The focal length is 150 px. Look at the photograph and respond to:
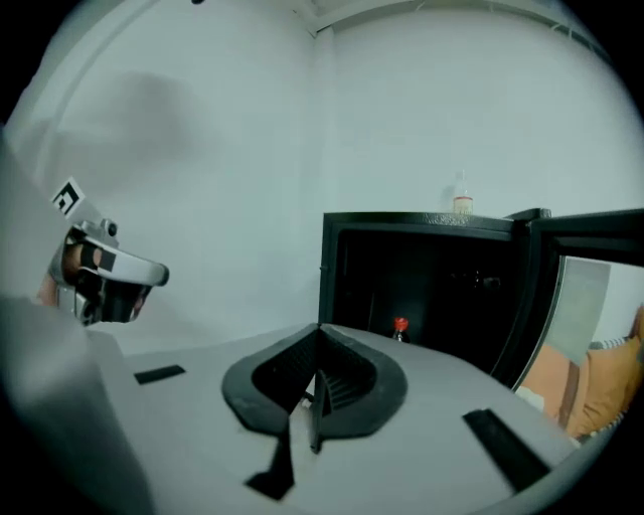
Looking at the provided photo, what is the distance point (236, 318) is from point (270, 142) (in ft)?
2.249

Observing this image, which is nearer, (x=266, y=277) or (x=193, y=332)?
(x=193, y=332)

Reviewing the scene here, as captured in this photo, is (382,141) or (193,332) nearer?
(193,332)

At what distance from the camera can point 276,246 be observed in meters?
0.612

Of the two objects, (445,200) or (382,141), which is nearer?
(445,200)

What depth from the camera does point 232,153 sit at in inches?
15.87

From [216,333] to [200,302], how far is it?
0.125 metres

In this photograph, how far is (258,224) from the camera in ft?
1.735

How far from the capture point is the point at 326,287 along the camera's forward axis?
0.307 meters

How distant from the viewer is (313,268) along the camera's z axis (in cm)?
69.1

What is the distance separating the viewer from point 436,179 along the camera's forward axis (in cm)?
44.0

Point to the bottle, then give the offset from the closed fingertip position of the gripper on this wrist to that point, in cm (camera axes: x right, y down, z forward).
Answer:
[400,328], offset (17.9, 11.0, 18.8)

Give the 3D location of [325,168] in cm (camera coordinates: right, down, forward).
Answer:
(1.2, -38.7, 62.8)

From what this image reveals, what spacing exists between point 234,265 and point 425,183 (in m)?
0.729

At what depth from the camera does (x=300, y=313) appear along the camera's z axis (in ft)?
2.470

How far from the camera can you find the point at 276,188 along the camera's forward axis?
1.886ft

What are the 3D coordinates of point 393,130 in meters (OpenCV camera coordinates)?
(0.293, -0.514, 0.489)

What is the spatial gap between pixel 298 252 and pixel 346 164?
18.38 inches
